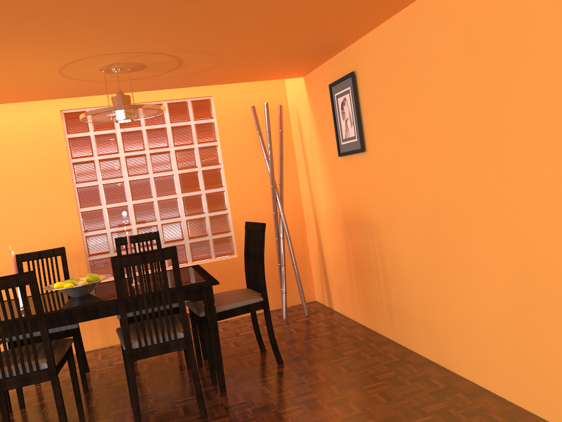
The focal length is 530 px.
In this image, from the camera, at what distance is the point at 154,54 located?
260 cm

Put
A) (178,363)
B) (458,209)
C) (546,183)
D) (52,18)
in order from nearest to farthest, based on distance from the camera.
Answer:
(546,183) → (52,18) → (458,209) → (178,363)

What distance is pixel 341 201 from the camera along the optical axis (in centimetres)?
347

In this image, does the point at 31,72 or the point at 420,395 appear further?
the point at 31,72

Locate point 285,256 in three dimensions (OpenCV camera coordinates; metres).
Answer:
(0.04, 0.36, 4.22)

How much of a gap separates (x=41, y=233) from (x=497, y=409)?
3.07 metres

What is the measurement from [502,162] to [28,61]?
2084mm

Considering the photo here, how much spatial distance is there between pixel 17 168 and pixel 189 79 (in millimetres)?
1389

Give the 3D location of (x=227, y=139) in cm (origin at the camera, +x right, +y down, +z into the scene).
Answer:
(-41, -55, 407)

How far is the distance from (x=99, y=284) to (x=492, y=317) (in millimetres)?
2094

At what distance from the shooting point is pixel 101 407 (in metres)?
2.72

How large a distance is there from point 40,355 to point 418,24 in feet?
7.23

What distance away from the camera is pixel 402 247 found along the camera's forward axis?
2794mm

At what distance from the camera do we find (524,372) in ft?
6.64

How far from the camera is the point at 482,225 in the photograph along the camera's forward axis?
2132mm

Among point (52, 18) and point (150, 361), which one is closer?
point (52, 18)

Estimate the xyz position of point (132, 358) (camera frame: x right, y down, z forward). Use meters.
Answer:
(-0.65, 0.65, 2.34)

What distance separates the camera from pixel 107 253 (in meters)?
3.85

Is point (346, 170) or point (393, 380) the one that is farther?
point (346, 170)

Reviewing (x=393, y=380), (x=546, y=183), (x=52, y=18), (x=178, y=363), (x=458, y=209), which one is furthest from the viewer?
(x=178, y=363)

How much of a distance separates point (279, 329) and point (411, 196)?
1503 mm

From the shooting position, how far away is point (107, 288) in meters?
2.86

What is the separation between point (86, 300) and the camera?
2598 millimetres
